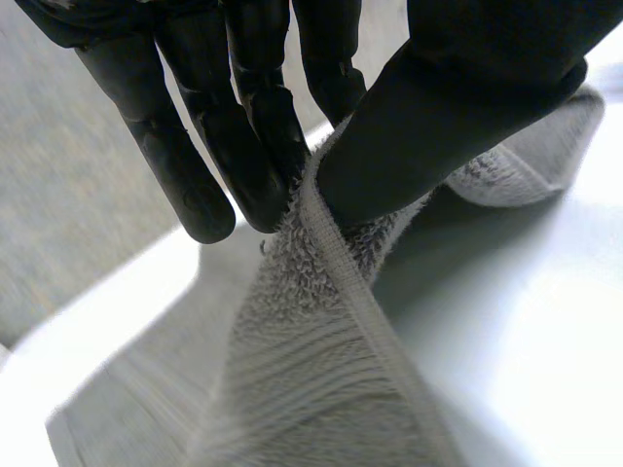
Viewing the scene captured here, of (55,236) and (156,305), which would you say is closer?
(156,305)

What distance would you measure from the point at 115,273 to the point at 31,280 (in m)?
0.13

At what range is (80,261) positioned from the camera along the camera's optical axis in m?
0.65

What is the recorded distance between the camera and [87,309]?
1.913 ft

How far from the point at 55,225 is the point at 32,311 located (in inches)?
6.11

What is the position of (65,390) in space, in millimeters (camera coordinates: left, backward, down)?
(262, -402, 164)

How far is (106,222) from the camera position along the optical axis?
2.155ft

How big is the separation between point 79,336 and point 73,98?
1.201ft

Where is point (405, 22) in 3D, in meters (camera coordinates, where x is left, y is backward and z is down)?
(-0.200, -0.815, -0.460)

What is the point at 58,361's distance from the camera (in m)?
0.47

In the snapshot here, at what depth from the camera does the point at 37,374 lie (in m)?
0.48

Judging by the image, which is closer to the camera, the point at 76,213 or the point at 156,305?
the point at 156,305

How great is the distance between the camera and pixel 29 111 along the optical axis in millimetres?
575

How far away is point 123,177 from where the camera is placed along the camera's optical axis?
0.65 meters

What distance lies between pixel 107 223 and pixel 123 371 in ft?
1.16

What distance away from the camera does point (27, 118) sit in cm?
57.6

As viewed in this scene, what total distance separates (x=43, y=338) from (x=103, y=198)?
237 millimetres

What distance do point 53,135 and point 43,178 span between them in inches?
2.75

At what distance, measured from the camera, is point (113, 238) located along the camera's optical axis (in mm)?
668

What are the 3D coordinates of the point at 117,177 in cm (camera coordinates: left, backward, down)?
(33.3, -64.8, -10.1)

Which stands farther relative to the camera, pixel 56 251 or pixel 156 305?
pixel 56 251
